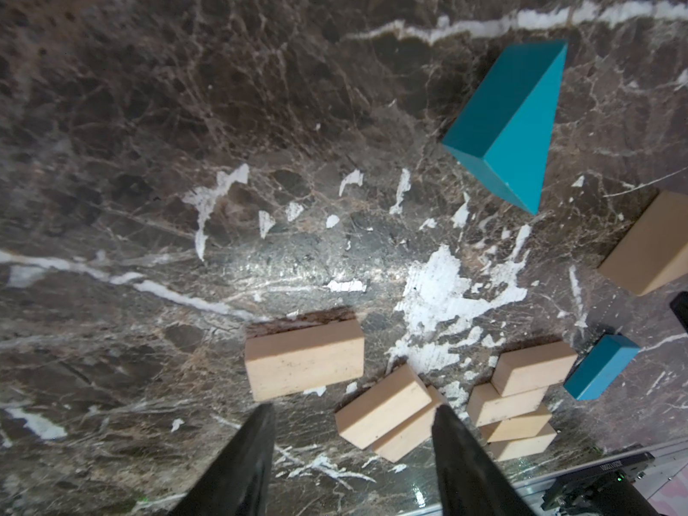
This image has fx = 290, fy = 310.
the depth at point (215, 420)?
about 171 mm
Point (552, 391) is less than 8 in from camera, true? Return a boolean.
false
